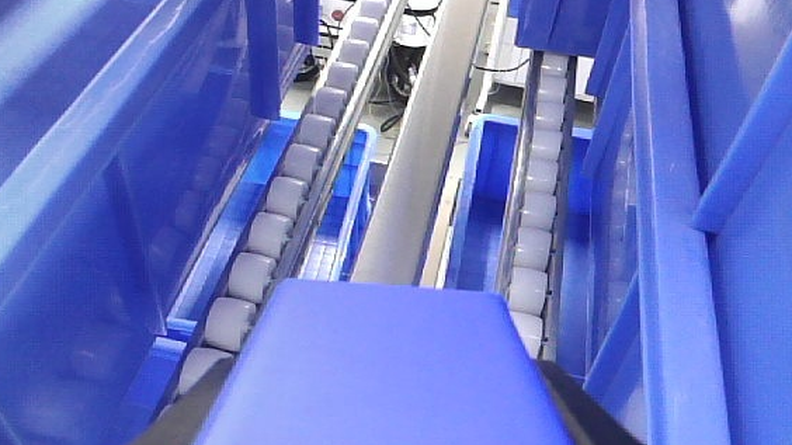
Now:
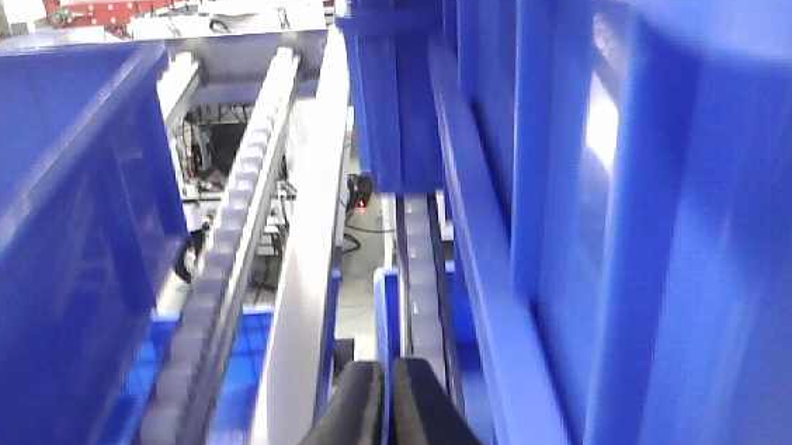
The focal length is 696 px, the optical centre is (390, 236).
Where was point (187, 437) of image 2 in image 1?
[291, 244]
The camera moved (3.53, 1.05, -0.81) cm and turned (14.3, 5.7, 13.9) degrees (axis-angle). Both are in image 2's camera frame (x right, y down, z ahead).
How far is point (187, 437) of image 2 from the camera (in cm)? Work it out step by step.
Same point in image 1: (291, 244)
Lens distortion: small
Corrected for the turn = (291, 244) rotated by (-14.3, -5.7, -13.9) degrees = (241, 457)
Parallax in x = 241 - 187 = 54 px
Pixels from centre = 241 - 390 = -149 px
Depth = (focal length × move right - pixels from centre × move ahead) / parallax = (696 × 3.53 - (-149) × (-0.81)) / 54 = (2456.88 - 120.69) / 54 = 2336.19 / 54 = 43.3 cm
